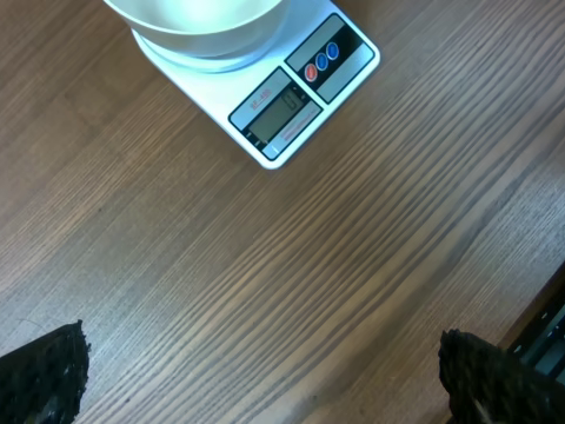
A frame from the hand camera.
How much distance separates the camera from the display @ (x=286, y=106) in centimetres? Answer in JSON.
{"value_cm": 33.3}
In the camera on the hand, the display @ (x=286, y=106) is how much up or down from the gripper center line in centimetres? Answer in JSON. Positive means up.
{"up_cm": 0.9}
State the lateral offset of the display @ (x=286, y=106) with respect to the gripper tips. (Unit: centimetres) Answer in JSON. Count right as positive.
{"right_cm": 1.2}
